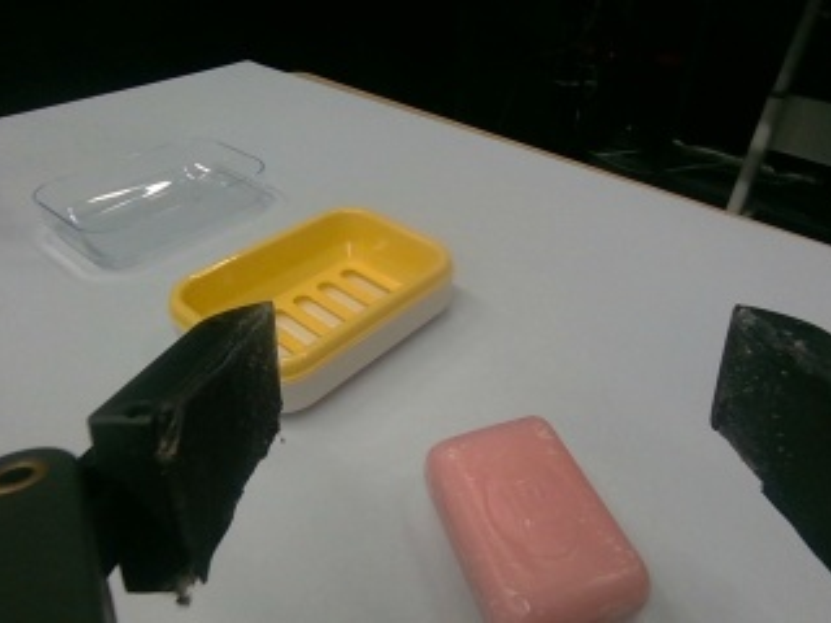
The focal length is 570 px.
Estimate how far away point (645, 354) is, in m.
0.299
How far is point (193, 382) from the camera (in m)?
0.068
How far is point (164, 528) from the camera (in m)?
0.064
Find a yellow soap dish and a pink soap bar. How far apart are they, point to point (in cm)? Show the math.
Yellow soap dish: pixel (351, 273), depth ~ 33.0 cm
Pink soap bar: pixel (546, 554), depth ~ 17.9 cm
Gap across the image ~ 13.1 cm
Depth gap = 33.0 - 17.9 = 15.1 cm
Total distance = sqrt(gap across the image**2 + depth gap**2) = sqrt(13.1**2 + 15.1**2) = 20.0 cm
